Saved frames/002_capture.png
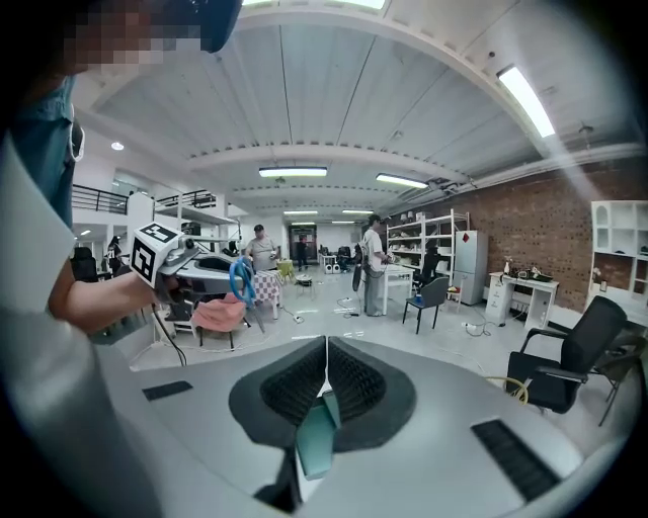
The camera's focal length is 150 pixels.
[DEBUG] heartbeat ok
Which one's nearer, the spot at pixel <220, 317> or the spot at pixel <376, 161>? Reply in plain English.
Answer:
Of the spot at pixel <220, 317> and the spot at pixel <376, 161>, the lower depth value goes to the spot at pixel <220, 317>.
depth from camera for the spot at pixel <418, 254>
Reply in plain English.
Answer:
The range from the camera to the spot at pixel <418, 254> is 4.96 metres.
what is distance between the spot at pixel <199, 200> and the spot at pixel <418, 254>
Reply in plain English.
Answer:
Measured point to point, the spot at pixel <199, 200> and the spot at pixel <418, 254> are 10.57 metres apart.
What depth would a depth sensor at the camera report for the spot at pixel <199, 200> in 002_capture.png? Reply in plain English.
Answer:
Seen from the camera, the spot at pixel <199, 200> in 002_capture.png lies at a depth of 6.51 metres.
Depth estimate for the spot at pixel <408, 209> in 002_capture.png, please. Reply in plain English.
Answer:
The range from the camera to the spot at pixel <408, 209> in 002_capture.png is 5.51 metres.
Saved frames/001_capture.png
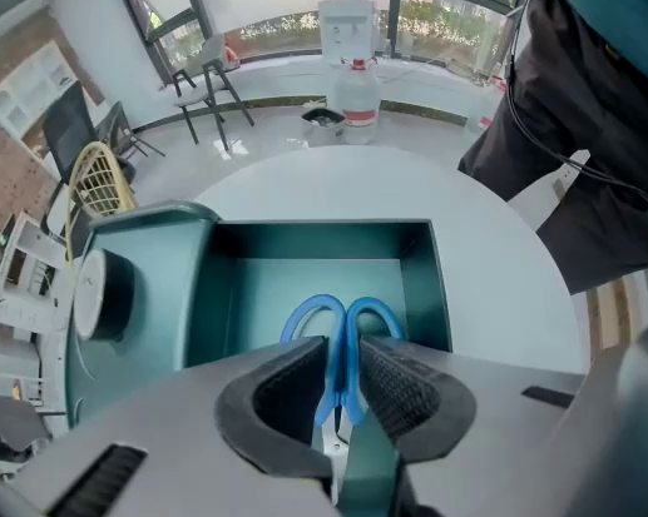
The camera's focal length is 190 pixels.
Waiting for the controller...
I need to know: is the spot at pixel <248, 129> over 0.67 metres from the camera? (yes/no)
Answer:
yes
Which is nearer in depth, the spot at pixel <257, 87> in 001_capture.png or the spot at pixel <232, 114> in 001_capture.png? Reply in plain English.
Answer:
Of the spot at pixel <257, 87> in 001_capture.png and the spot at pixel <232, 114> in 001_capture.png, the one in front from the camera's view is the spot at pixel <257, 87> in 001_capture.png.
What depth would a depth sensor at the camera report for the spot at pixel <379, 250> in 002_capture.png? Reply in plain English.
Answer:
Along the camera's viewing axis, the spot at pixel <379, 250> in 002_capture.png is 2.42 metres out.
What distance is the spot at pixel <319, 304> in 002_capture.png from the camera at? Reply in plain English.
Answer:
The spot at pixel <319, 304> in 002_capture.png appears at a camera distance of 3.51 metres.
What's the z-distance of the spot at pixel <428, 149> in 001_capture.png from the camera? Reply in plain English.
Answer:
The camera sees the spot at pixel <428, 149> in 001_capture.png at a depth of 1.18 metres.
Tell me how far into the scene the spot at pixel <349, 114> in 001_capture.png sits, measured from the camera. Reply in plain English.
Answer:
The range from the camera to the spot at pixel <349, 114> in 001_capture.png is 1.00 metres.
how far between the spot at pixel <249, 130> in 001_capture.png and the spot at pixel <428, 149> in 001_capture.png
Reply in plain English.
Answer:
The distance separating the spot at pixel <249, 130> in 001_capture.png and the spot at pixel <428, 149> in 001_capture.png is roughly 1.57 metres.
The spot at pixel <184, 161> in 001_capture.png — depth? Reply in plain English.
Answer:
The spot at pixel <184, 161> in 001_capture.png appears at a camera distance of 1.50 metres.
